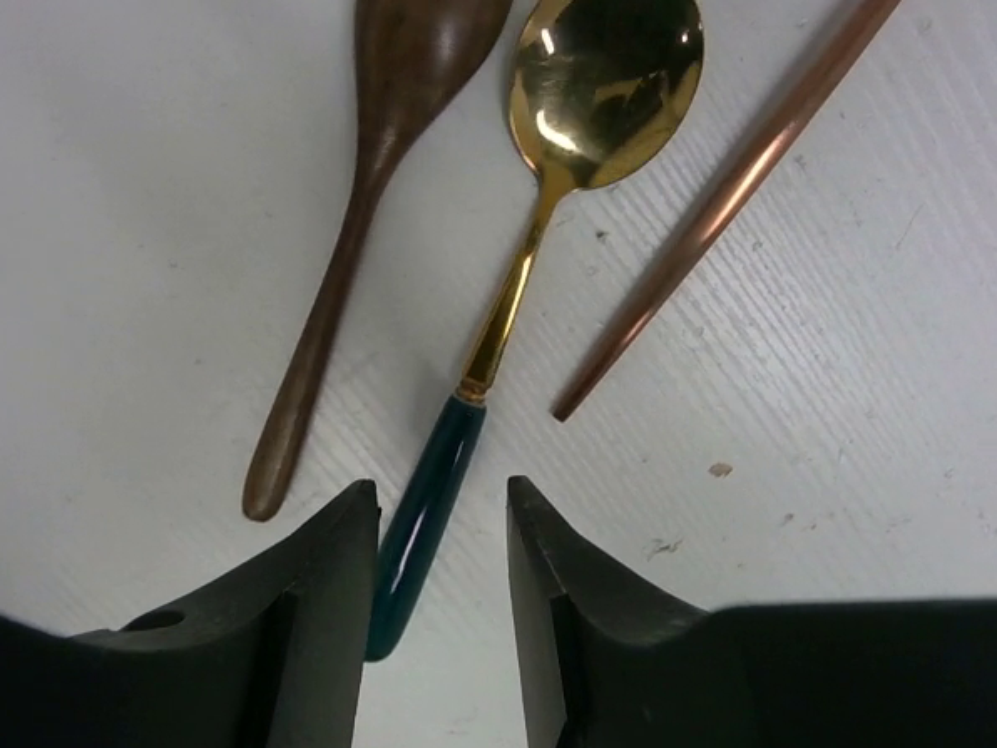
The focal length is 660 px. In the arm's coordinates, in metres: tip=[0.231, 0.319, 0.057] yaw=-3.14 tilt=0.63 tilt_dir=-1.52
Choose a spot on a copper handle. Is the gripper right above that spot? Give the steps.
Copper handle: at (730, 178)
Where the gripper would land: (448, 459)
Offset right in the picture ≈ 0.067 m
Offset up in the picture ≈ 0.068 m
Picture right, in the arm's axes = (cos(yaw), sin(yaw)) = (cos(-3.14), sin(-3.14)) = (-1.000, -0.002)
Picture up, in the arm's axes = (-sin(yaw), cos(yaw)) = (0.002, -1.000)
Move = offset right × picture right + offset up × picture up = 0.067 × (-1.000, -0.002) + 0.068 × (0.002, -1.000) = (-0.067, -0.068) m
New position = tip + move = (0.231, 0.319) + (-0.067, -0.068) = (0.164, 0.251) m
Length of the move = √((-0.067)² + (-0.068)²) = 0.095 m
Lined up (within 0.02 m)? 0.095 ≥ 0.02, so no
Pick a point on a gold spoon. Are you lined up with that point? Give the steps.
Gold spoon: at (604, 76)
Where the gripper would land: (448, 459)
Offset right in the picture ≈ 0.036 m
Offset up in the picture ≈ 0.089 m
Picture right, in the arm's axes = (cos(yaw), sin(yaw)) = (cos(-3.14), sin(-3.14)) = (-1.000, -0.002)
Picture up, in the arm's axes = (-sin(yaw), cos(yaw)) = (0.002, -1.000)
Move = offset right × picture right + offset up × picture up = 0.036 × (-1.000, -0.002) + 0.089 × (0.002, -1.000) = (-0.036, -0.089) m
New position = tip + move = (0.231, 0.319) + (-0.036, -0.089) = (0.195, 0.230) m
Length of the move = √((-0.036)² + (-0.089)²) = 0.096 m
Lined up (within 0.02 m)? 0.096 ≥ 0.02, so no
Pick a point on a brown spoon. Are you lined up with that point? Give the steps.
Brown spoon: at (345, 235)
Where the gripper would land: (448, 459)
Offset right in the picture ≈ -0.024 m
Offset up in the picture ≈ 0.056 m
Picture right, in the arm's axes = (cos(yaw), sin(yaw)) = (cos(-3.14), sin(-3.14)) = (-1.000, -0.002)
Picture up, in the arm's axes = (-sin(yaw), cos(yaw)) = (0.002, -1.000)
Move = offset right × picture right + offset up × picture up = -0.024 × (-1.000, -0.002) + 0.056 × (0.002, -1.000) = (0.024, -0.056) m
New position = tip + move = (0.231, 0.319) + (0.024, -0.056) = (0.255, 0.263) m
Length of the move = √(0.024² + (-0.056)²) = 0.061 m
Lined up (within 0.02 m)? 0.061 ≥ 0.02, so no
